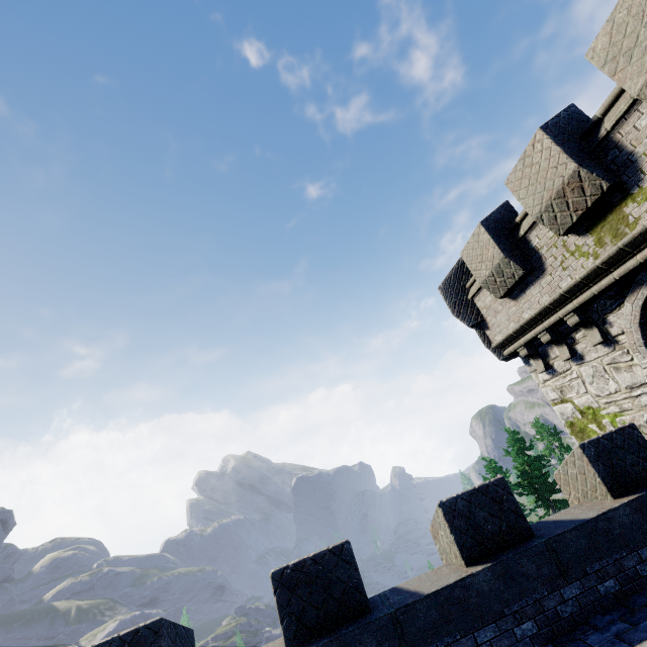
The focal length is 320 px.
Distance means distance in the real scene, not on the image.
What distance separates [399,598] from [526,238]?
803 centimetres

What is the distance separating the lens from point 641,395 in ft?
22.6

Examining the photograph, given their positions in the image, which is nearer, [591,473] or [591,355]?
[591,473]

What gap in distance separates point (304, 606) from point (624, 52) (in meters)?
9.64

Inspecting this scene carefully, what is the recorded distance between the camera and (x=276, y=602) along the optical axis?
496cm

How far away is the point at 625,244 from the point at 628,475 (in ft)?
13.9

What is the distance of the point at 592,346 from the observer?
745 centimetres

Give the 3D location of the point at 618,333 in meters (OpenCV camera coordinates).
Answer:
(6.37, 0.21, 7.00)

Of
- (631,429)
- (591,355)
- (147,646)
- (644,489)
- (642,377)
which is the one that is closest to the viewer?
(147,646)

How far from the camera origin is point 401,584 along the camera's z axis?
5.53 metres

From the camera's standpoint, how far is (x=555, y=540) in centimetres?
518

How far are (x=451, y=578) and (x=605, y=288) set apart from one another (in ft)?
20.5

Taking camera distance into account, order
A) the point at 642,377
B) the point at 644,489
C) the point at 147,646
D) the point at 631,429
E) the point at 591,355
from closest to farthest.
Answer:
the point at 147,646 < the point at 644,489 < the point at 631,429 < the point at 642,377 < the point at 591,355

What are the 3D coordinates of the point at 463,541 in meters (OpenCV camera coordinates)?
(2.32, 3.61, 5.37)

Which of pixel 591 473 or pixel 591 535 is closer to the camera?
pixel 591 535

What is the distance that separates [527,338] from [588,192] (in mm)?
4150

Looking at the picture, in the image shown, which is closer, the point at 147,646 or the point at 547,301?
the point at 147,646

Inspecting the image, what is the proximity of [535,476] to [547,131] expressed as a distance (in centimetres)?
4296

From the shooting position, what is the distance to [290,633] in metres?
4.79

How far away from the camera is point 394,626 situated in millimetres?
4645

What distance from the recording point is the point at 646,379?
655cm

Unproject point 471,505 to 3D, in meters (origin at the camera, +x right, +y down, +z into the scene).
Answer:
(2.57, 3.16, 5.61)

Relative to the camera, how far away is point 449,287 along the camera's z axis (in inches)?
441
